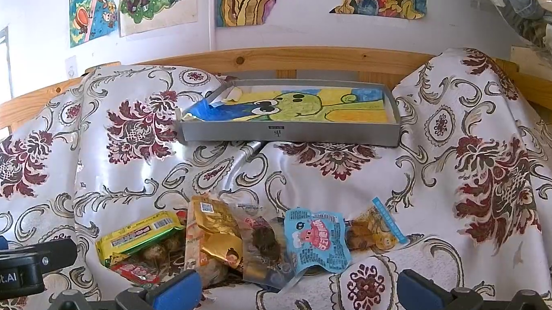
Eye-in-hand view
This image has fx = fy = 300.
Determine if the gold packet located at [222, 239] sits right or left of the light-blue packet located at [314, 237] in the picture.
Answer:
Left
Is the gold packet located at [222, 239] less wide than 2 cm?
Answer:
No
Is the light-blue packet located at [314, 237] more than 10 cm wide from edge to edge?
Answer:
No
